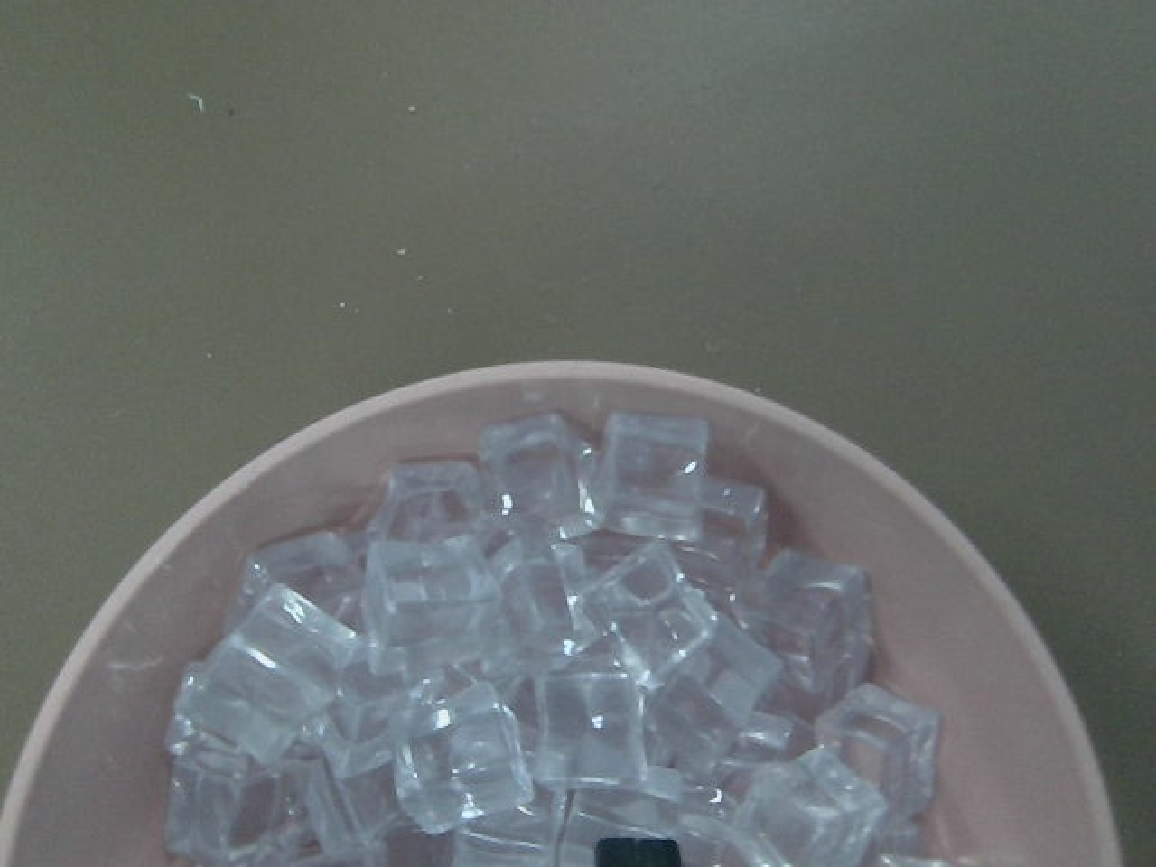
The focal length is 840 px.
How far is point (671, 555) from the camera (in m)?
0.184
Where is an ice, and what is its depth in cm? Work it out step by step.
Pixel: (652, 468)
Endpoints: (599, 471), (704, 479)
Span in pixels = √((704 - 599)² + (479 - 471)²) = 105 px
Actual span ≈ 2.3 cm
Depth = focal length × actual span / span in pixels = 840 × 2.3 / 105 = 18.4 cm
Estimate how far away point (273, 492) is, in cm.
16.6
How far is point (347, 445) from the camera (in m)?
0.167
